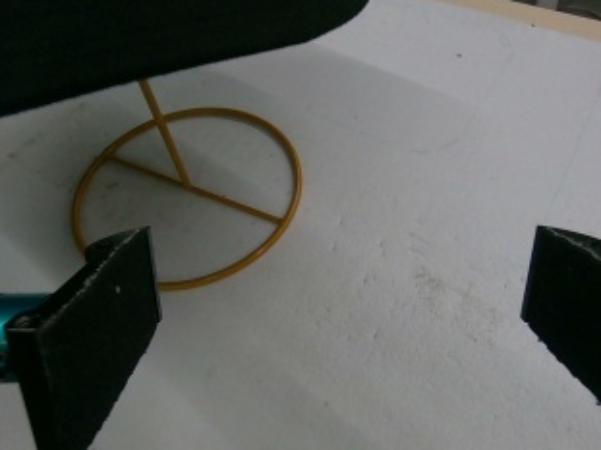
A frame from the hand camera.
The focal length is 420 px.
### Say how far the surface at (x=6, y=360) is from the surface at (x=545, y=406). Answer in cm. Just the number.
21.8

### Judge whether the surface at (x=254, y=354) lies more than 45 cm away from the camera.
no

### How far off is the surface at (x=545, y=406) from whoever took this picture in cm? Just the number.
19.7

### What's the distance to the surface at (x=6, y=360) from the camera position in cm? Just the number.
6.4

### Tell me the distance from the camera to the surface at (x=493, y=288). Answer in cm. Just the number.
23.3

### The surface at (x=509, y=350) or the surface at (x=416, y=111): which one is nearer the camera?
surface at (x=509, y=350)

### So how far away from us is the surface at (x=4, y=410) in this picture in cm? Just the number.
21.1

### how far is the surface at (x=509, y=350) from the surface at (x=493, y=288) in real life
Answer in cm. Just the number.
3.5

